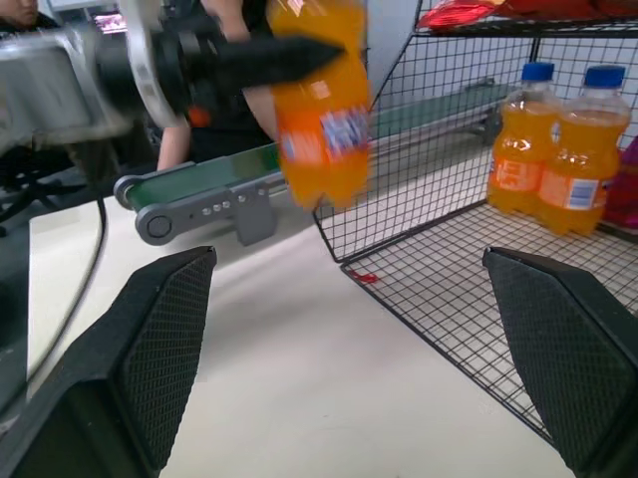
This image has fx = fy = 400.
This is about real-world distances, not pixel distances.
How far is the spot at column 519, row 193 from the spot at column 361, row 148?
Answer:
roughly 27.0 cm
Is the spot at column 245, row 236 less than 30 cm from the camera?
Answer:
no
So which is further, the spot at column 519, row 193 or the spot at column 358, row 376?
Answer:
the spot at column 519, row 193
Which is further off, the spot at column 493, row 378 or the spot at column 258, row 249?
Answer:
the spot at column 258, row 249
